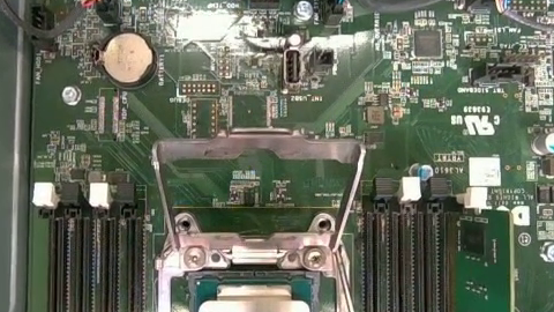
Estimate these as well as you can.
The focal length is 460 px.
From the camera, which is not to the right of the other, the coin battery at pixel (x=127, y=58) or the green card at pixel (x=480, y=303)? Format: JSON
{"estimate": "the coin battery"}
From which side of the photo should a sideways-moving cover start so that the coin battery at pixel (x=127, y=58) stays visible longer than the green card at pixel (x=480, y=303), left or right? Format: JSON
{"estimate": "right"}
If you cropped rows off the top of the photo one at a time, which of the green card at pixel (x=480, y=303) or the coin battery at pixel (x=127, y=58) would disappear first? Format: JSON
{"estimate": "the coin battery"}
